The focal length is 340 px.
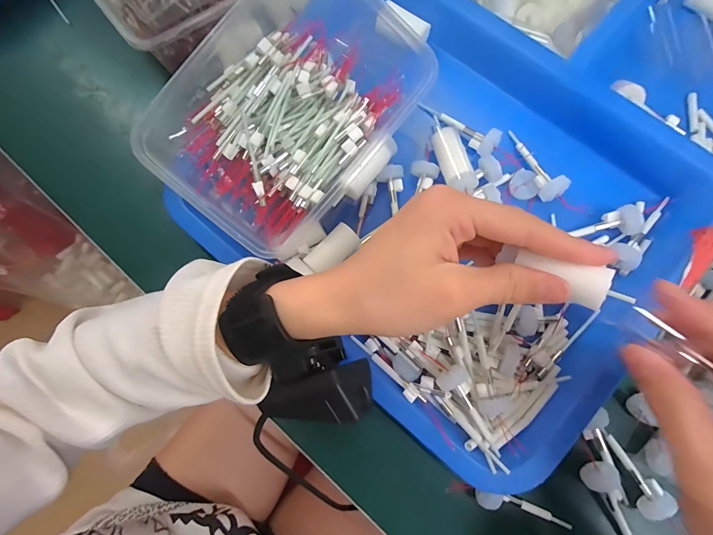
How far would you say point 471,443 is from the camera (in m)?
0.21

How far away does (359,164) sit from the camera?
0.23 metres

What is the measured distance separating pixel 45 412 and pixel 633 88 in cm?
41.9

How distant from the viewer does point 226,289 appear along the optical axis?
0.18 metres

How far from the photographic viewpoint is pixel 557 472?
233 millimetres

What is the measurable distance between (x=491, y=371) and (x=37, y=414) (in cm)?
26.7

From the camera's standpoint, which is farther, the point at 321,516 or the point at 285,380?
the point at 321,516

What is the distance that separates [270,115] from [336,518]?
0.43m

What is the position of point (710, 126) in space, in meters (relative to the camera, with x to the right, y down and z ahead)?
(0.280, -0.111, 0.270)

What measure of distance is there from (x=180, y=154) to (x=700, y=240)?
332mm

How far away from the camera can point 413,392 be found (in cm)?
22.1

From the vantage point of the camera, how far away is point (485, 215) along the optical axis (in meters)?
0.15

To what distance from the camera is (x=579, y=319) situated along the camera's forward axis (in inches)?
9.38

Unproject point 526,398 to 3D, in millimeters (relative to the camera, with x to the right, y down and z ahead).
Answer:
(113, 87, 227)

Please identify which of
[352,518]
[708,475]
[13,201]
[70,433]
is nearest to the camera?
[708,475]

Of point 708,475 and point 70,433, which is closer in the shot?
point 708,475

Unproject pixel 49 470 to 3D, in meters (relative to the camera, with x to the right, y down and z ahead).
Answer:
(-0.168, 0.111, 0.187)

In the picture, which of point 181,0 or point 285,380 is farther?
point 181,0

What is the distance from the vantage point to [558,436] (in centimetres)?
20.8

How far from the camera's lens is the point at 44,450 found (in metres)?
0.19

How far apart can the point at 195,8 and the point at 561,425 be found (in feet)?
1.29

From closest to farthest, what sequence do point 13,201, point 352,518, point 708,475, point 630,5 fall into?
point 708,475, point 630,5, point 352,518, point 13,201

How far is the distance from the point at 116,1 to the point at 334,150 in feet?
0.76
